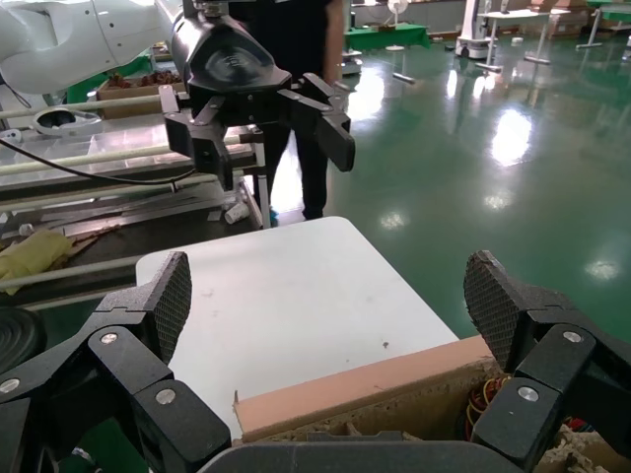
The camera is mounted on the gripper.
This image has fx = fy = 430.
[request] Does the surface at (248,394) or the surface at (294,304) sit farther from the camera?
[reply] The surface at (294,304)
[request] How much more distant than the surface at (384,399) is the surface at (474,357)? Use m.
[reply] Roughly 0.065m
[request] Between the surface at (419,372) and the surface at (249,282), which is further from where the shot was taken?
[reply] The surface at (249,282)
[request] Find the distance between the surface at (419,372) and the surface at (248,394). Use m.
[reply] Roughly 0.376m
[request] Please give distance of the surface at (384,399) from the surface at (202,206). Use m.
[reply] Roughly 1.551m
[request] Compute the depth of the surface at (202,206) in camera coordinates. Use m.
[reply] Roughly 1.833m
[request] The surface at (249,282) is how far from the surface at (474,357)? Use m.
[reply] Roughly 0.586m
